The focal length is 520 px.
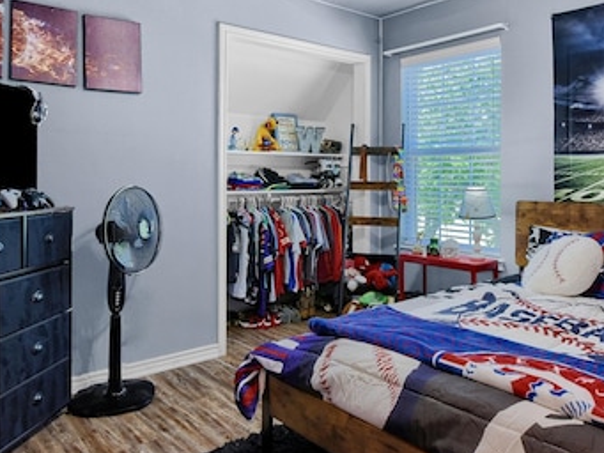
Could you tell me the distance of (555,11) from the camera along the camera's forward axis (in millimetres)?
3158

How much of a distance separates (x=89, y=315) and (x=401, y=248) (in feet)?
7.75

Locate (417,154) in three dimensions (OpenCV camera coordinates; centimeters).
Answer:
(98, -61, 426)

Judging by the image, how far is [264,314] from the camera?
425 centimetres

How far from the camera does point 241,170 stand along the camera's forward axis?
15.5 ft

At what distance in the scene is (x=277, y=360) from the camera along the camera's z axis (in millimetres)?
2121

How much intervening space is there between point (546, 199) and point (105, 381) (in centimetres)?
297

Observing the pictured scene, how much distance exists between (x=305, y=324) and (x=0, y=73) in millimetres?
2785

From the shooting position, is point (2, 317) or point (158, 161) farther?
point (158, 161)

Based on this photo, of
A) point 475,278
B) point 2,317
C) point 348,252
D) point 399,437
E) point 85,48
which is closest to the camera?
point 399,437

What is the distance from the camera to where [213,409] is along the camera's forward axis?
9.40ft

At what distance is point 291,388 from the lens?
2.12 meters

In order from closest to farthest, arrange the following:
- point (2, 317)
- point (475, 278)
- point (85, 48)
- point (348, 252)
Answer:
point (2, 317) < point (85, 48) < point (475, 278) < point (348, 252)

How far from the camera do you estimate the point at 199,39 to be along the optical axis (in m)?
3.36

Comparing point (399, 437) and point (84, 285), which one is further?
point (84, 285)

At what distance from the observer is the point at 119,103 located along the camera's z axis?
3.10 m

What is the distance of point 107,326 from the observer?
10.5ft

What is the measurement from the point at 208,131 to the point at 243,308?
68.6 inches

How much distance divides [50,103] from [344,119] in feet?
9.22

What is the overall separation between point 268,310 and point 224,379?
46.7 inches

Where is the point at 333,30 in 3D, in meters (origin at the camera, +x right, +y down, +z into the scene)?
(0.27, -1.60, 4.05)

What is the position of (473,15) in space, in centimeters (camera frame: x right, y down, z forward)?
(129, -158, 363)

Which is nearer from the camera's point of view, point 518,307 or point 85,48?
point 518,307
